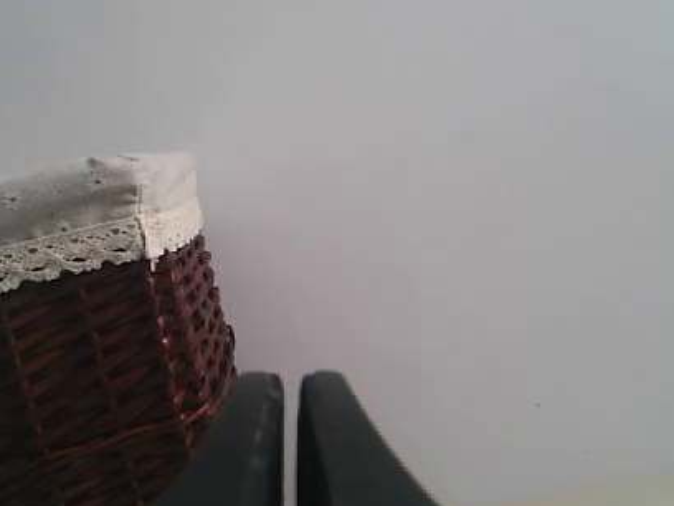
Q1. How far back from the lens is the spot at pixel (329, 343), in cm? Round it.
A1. 69

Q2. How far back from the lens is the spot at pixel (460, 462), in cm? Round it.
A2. 71

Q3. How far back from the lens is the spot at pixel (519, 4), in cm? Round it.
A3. 64

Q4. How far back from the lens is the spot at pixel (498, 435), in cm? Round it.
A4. 71

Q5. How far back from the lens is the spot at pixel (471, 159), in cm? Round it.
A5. 66

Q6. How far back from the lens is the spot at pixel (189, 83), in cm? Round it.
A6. 64

